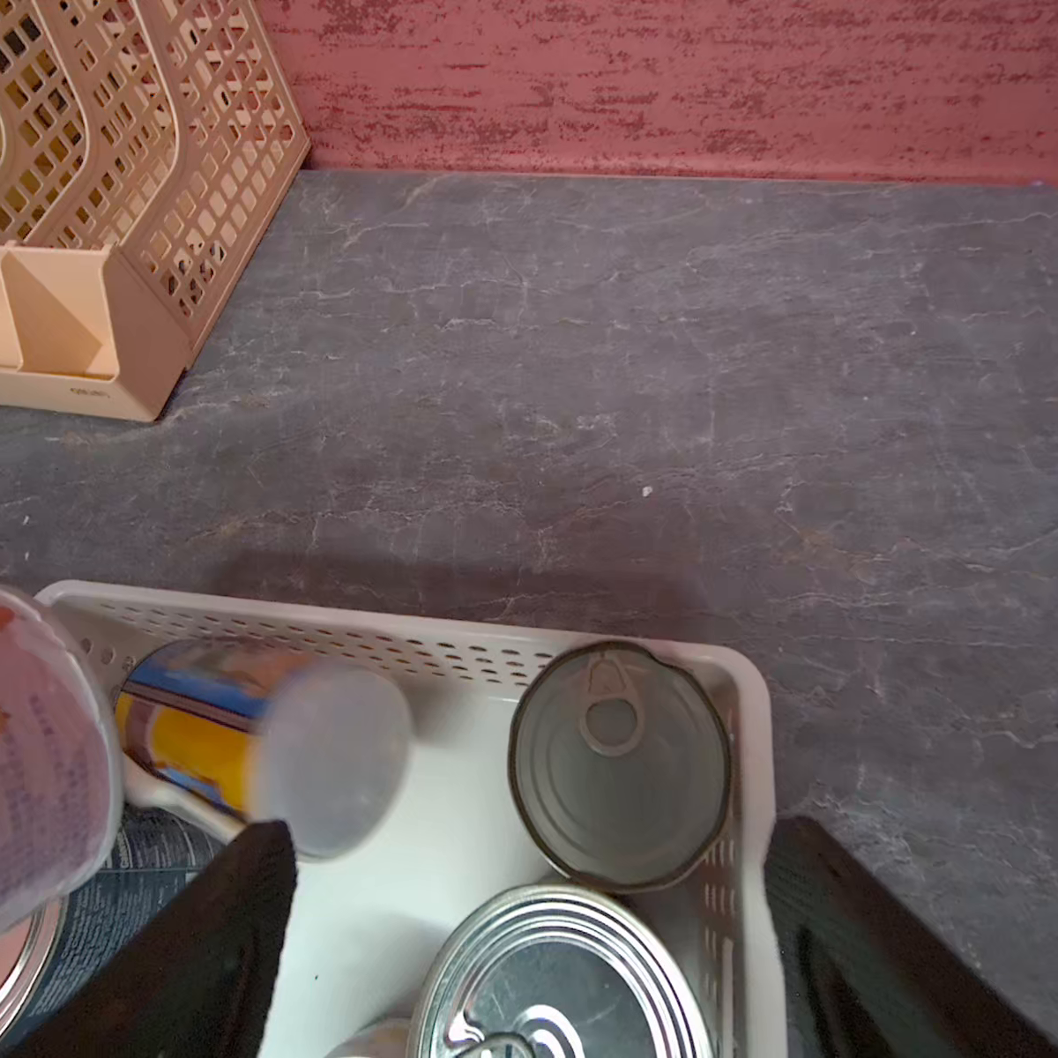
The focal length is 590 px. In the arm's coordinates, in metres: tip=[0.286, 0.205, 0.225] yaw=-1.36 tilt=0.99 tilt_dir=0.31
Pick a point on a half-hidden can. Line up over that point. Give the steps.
Half-hidden can: at (615, 740)
Spot straight below the gripper: (573, 872)
Error right in the image ~ 0.015 m
Error up in the image ~ 0.037 m
Image right, in the arm's axes = (cos(yaw), sin(yaw)) = (cos(-1.36), sin(-1.36)) = (0.209, -0.978)
Image up, in the arm's axes = (-sin(yaw), cos(yaw)) = (0.978, 0.209)
Move = error right * image right + error up * image up = 0.015 * (0.209, -0.978) + 0.037 * (0.978, 0.209) = (0.039, -0.007) m
Target = tip + move = (0.286, 0.205) + (0.039, -0.007) = (0.325, 0.198) m
Length of the move = sqrt(0.039**2 + (-0.007)**2) = 0.040 m
Lined up before the move (within 0.02 m)? 0.040 >= 0.02, so no
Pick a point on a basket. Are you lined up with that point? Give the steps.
Basket: at (381, 901)
Spot straight below the gripper: (573, 872)
Error right in the image ~ -0.100 m
Error up in the image ~ -0.010 m
Image right, in the arm's axes = (cos(yaw), sin(yaw)) = (cos(-1.36), sin(-1.36)) = (0.209, -0.978)
Image up, in the arm's axes = (-sin(yaw), cos(yaw)) = (0.978, 0.209)
Move = error right * image right + error up * image up = -0.100 * (0.209, -0.978) + (-0.010) * (0.978, 0.209) = (-0.031, 0.096) m
Target = tip + move = (0.286, 0.205) + (-0.031, 0.096) = (0.255, 0.301) m
Length of the move = sqrt((-0.031)**2 + 0.096**2) = 0.101 m
Lined up (within 0.02 m)? 0.101 >= 0.02, so no
